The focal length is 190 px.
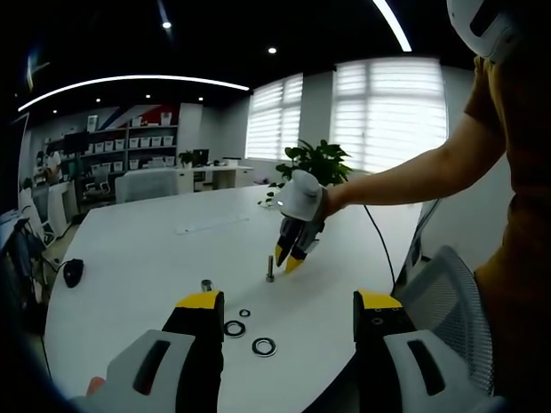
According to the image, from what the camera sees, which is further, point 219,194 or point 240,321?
point 219,194

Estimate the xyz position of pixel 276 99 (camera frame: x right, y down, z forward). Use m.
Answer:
(0.010, -2.289, 3.577)

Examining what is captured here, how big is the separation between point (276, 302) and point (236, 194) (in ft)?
3.059

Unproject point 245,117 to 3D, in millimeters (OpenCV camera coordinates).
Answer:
(-777, -2281, 4411)

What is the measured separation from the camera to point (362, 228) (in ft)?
2.383

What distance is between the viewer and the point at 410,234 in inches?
26.39

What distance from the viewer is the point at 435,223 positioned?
1.480 meters

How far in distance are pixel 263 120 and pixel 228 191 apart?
3256 mm

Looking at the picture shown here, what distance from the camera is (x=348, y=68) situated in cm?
219.9

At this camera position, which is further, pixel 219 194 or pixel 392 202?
pixel 219 194

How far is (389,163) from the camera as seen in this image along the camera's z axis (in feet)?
6.717

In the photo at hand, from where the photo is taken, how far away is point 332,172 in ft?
3.206

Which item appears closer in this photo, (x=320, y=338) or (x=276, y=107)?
(x=320, y=338)

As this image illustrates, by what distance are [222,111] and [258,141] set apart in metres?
2.274

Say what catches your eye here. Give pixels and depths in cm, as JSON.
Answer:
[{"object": "potted plant", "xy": [317, 163], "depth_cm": 97.1}]

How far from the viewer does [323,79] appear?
2574mm

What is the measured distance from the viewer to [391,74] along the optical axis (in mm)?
1731

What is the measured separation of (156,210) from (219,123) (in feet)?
17.810
